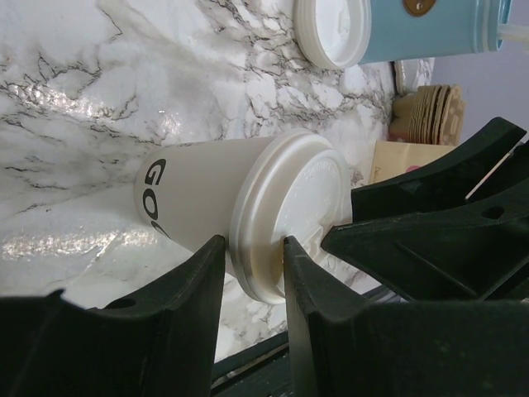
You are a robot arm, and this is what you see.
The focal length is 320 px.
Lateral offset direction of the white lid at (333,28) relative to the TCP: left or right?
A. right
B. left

A

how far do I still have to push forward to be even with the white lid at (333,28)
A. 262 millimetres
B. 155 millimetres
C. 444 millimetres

A

